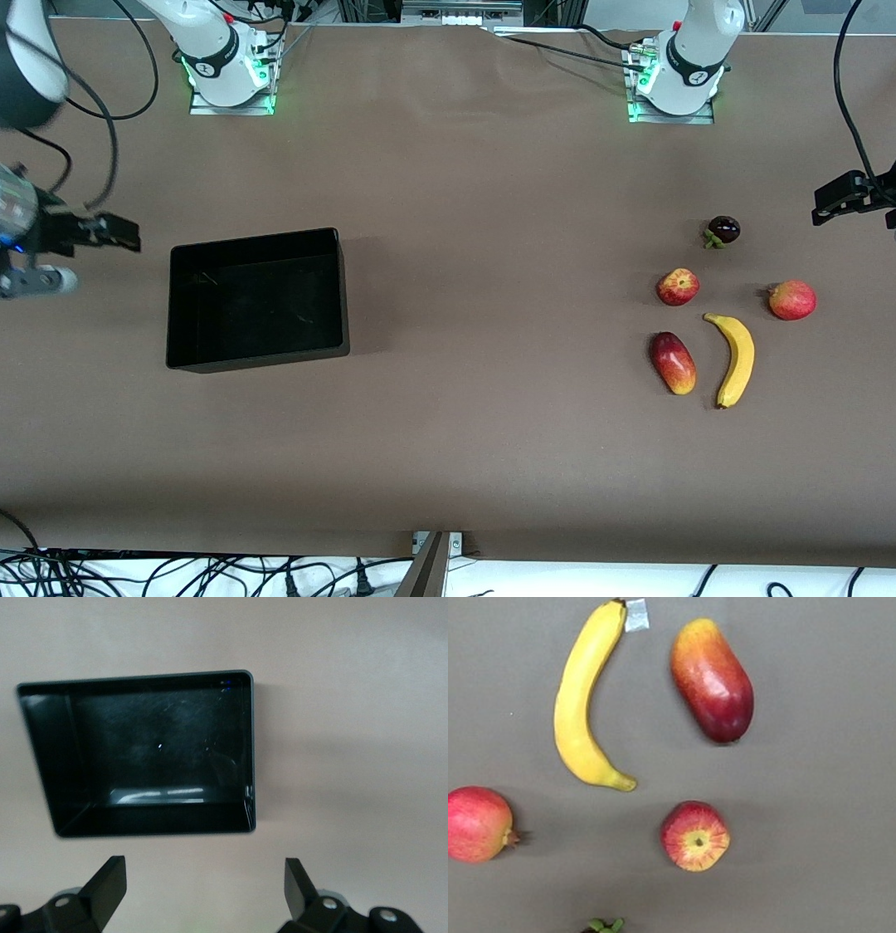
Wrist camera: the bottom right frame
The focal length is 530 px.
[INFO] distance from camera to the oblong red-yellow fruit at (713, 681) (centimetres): 49
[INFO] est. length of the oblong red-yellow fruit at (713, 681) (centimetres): 12
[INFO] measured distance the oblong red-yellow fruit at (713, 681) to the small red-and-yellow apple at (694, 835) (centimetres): 15
